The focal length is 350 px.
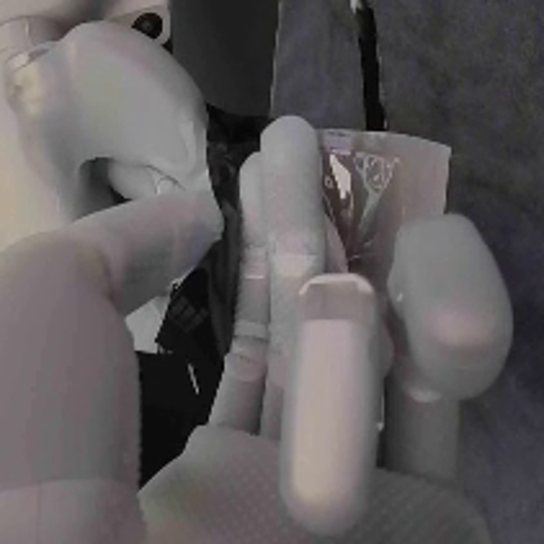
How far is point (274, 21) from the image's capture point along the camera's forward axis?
0.259 metres

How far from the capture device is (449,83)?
0.460ft

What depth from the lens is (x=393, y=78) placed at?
16.9cm

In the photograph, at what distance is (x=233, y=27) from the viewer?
13.16 inches

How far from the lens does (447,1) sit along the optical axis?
0.127m

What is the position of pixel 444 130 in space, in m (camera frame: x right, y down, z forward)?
(0.082, -0.051, 0.149)

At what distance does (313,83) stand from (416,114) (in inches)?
3.68

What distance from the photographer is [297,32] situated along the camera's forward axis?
23.4 centimetres

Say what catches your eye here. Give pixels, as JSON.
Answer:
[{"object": "packet", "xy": [372, 184]}]

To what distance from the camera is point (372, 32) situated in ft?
0.565

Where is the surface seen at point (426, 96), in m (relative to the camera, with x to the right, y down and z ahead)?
(0.077, -0.065, 0.154)

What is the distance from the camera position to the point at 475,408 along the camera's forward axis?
6.24 inches
